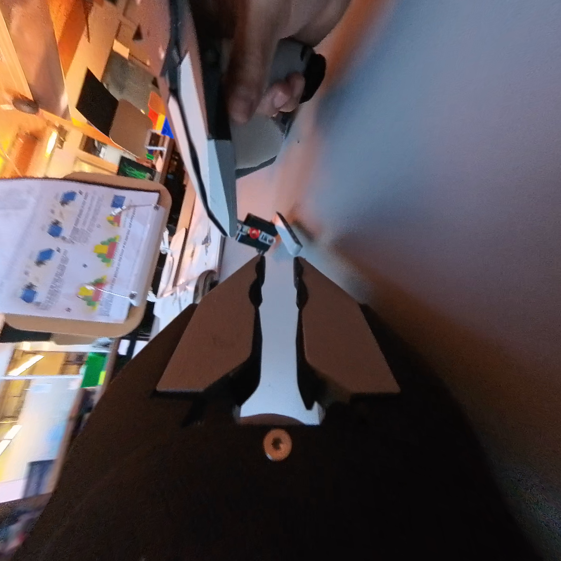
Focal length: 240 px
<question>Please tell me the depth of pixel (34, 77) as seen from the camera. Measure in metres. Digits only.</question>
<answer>4.397</answer>
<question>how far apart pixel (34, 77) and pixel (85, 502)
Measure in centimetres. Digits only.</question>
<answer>738.0</answer>
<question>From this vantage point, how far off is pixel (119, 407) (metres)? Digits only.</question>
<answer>0.060</answer>
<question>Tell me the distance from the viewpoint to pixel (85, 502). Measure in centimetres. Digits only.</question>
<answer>4.3</answer>
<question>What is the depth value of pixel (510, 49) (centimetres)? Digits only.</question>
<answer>9.4</answer>
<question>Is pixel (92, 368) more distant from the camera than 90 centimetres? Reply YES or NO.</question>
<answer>YES</answer>
